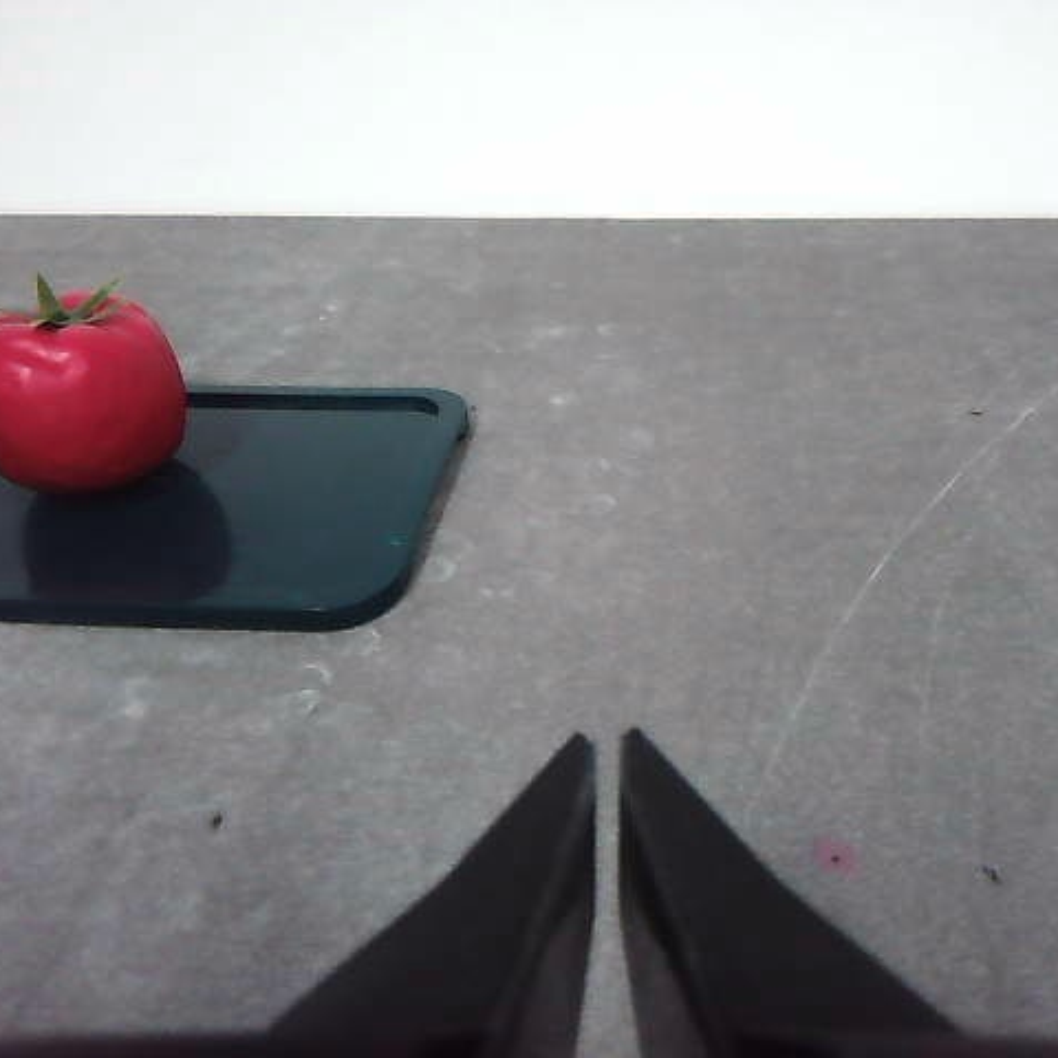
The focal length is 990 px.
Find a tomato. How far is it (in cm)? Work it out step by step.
Position in the image: (71, 395)
Edges: (14, 313), (137, 477)
Apparent span = sqrt((137 - 14)**2 + (477 - 313)**2) = 205 px
Real span ~ 7.2 cm
Depth = focal length * real span / apparent span = 990 * 7.2 / 205 = 34.8 cm
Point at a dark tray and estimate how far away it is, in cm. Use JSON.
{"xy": [292, 508], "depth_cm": 37.9}
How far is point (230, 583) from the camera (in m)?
0.338
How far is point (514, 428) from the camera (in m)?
0.436
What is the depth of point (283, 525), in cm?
36.8
